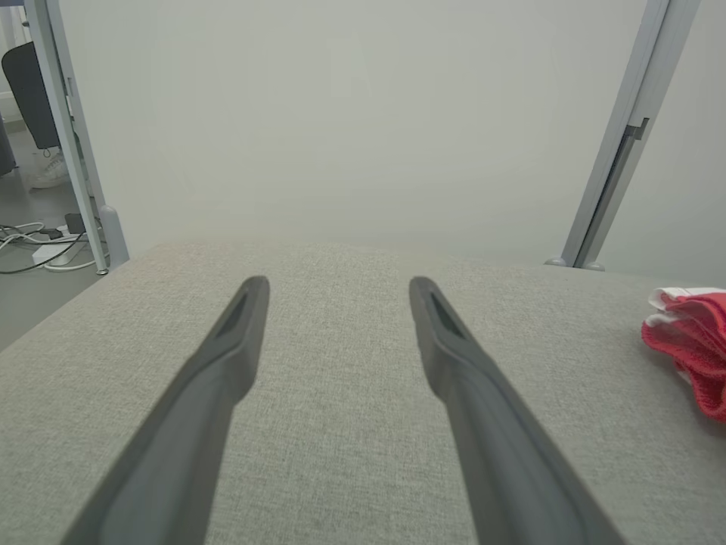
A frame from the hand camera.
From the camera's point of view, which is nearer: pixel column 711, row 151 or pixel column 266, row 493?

pixel column 266, row 493

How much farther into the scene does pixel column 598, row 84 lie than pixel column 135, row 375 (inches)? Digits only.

12.6

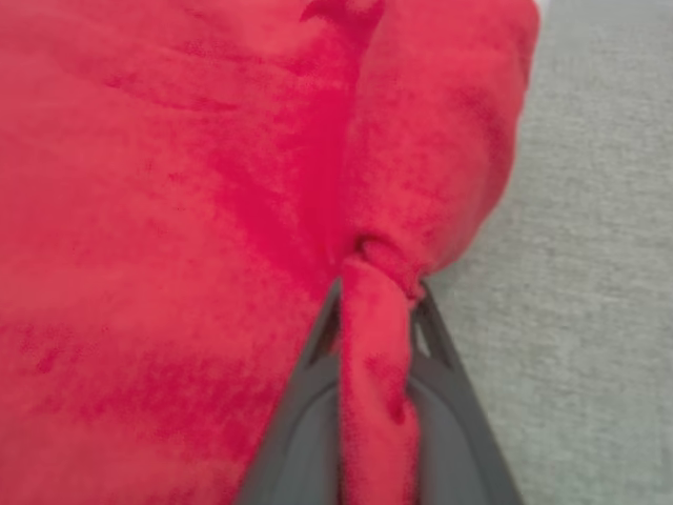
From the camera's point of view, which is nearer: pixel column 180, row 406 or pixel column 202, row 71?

pixel column 180, row 406

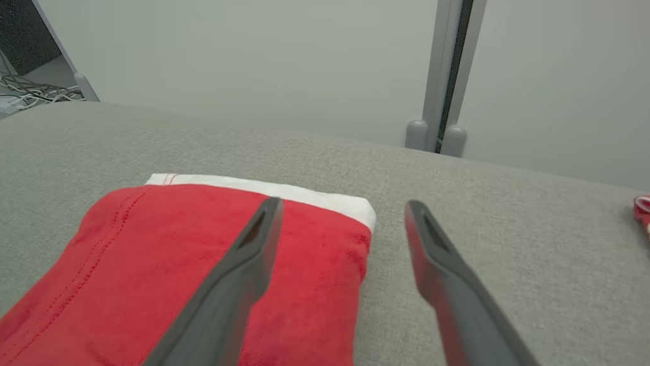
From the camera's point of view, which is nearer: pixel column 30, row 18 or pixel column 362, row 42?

pixel column 362, row 42

